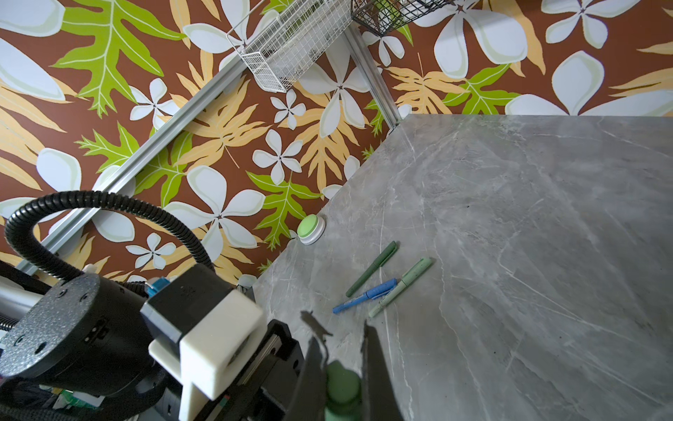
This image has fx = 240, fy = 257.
Let me know the depth of the green push button at (310, 227). Use a full sentence.
The photo places the green push button at (310, 227) at a depth of 64.8 centimetres.

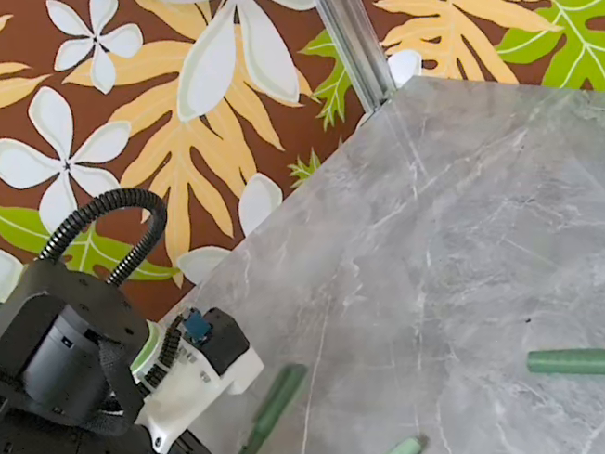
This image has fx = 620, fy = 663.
Let me know the depth of point (509, 291). Tell me briefly.
The photo places point (509, 291) at a depth of 48.1 centimetres.

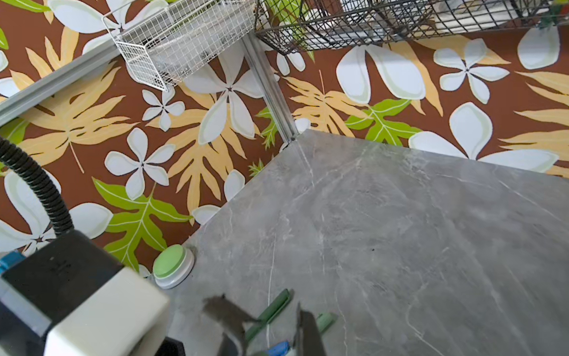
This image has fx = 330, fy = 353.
Let me know the depth of the green button at (171, 266). Use a full sentence.
The photo places the green button at (171, 266) at a depth of 65.8 centimetres.

